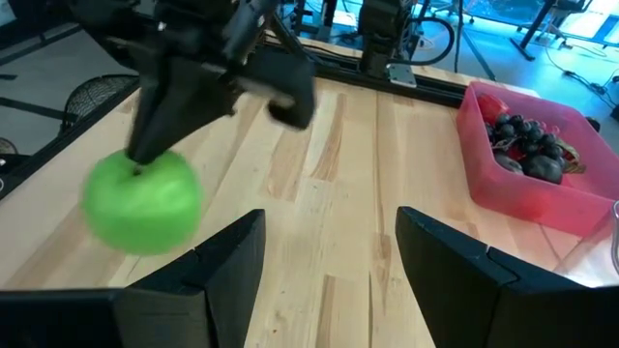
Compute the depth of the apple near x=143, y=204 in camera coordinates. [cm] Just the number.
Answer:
20.3
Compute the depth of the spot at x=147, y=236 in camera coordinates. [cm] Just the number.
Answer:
20.8
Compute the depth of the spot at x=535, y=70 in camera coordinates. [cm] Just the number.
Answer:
347.9
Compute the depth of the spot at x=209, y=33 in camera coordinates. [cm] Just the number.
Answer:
21.4
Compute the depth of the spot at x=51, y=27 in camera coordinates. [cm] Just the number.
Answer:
247.9
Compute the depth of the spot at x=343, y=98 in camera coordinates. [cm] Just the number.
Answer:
56.1
